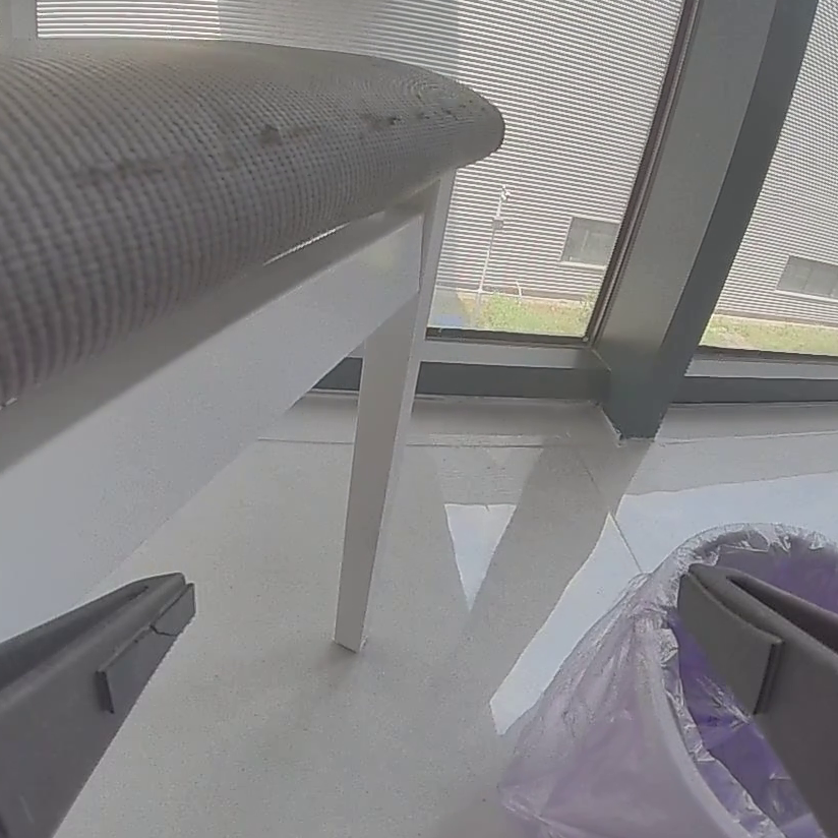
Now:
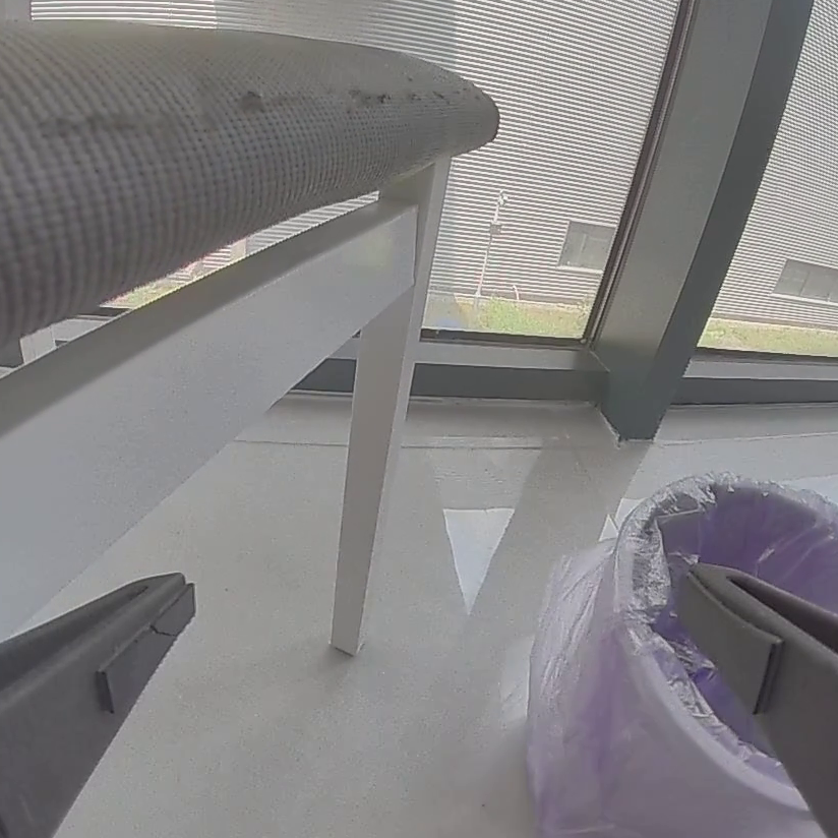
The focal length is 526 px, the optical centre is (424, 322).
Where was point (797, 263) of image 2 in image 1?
[801, 261]
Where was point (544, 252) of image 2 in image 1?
[547, 249]
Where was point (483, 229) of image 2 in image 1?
[487, 228]
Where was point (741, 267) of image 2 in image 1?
[745, 266]
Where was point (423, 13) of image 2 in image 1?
[427, 9]
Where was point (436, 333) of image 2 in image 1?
[440, 331]
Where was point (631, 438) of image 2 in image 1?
[632, 437]
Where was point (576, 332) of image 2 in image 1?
[578, 329]
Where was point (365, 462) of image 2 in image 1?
[371, 462]
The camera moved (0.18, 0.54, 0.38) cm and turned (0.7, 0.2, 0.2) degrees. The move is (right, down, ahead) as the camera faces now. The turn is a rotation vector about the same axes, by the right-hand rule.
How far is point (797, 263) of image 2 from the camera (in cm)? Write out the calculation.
Same point in image 1: (801, 261)
Lens distortion: too large to triangulate
Depth by eye ≈ 84.3 cm
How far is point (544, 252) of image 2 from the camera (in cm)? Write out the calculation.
Same point in image 1: (547, 249)
Lens distortion: small
With the camera's turn undone = (547, 249) rotated by (-0.7, -0.2, -0.2) degrees = (545, 255)
Parallax in y = 255 − 252 = 3 px, too small to triangulate
Depth by eye ≈ 75.9 cm
